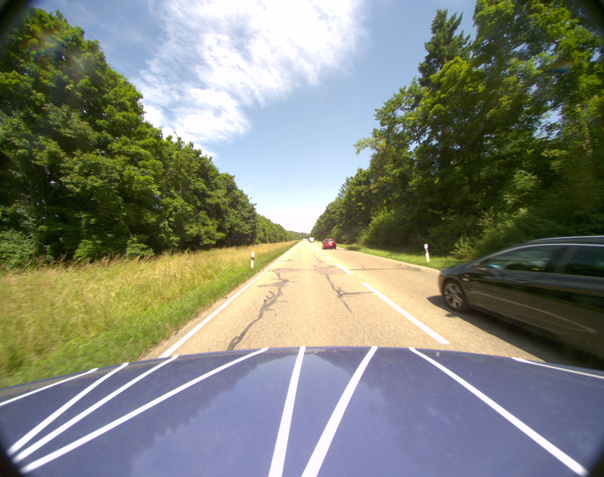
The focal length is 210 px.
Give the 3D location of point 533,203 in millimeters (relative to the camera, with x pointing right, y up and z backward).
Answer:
(13721, 2196, -12637)

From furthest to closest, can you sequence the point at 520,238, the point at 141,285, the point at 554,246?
the point at 520,238 → the point at 554,246 → the point at 141,285

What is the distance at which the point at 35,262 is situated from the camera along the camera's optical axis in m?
16.0

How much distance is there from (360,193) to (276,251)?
2072 cm

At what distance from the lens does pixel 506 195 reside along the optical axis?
39.9 ft

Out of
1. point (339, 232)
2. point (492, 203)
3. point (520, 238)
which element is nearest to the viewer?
point (520, 238)

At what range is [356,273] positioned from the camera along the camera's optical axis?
10561 mm

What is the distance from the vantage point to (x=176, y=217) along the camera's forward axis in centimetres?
1964

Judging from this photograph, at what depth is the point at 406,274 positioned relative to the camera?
10014 mm

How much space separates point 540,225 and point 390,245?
15380 millimetres

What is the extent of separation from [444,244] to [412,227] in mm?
4668

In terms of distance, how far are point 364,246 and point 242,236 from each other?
74.6 ft

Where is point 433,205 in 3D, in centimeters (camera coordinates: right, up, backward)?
(998, 272, -1628)

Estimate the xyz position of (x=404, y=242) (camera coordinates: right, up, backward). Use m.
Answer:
(10.47, -0.20, -21.99)

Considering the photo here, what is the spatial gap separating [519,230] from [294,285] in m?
11.1

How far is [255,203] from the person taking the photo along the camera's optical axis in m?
44.5

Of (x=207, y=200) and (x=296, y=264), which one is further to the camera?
(x=207, y=200)

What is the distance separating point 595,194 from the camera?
8158mm

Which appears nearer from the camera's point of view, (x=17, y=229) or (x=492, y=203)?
(x=492, y=203)

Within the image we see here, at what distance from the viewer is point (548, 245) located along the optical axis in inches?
348

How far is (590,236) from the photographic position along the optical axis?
7790 millimetres

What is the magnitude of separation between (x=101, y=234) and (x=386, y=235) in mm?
27903

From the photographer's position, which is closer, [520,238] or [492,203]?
[520,238]
